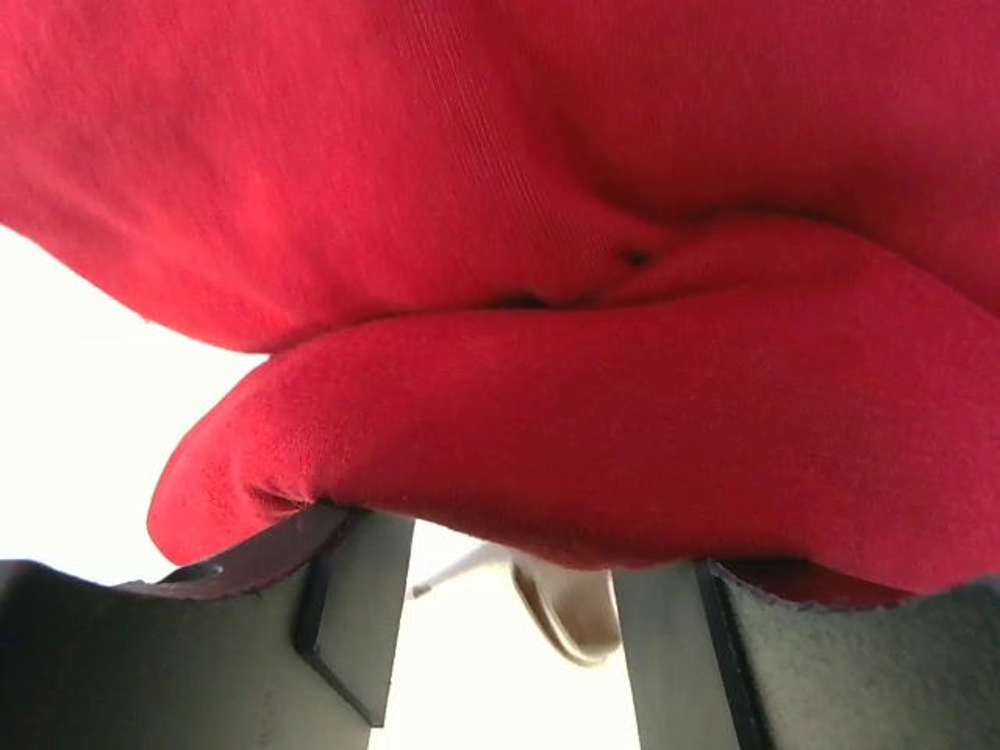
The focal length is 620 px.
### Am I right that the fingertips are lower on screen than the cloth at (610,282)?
Yes

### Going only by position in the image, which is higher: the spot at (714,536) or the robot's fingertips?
The robot's fingertips

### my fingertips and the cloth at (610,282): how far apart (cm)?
Approx. 5.3 cm

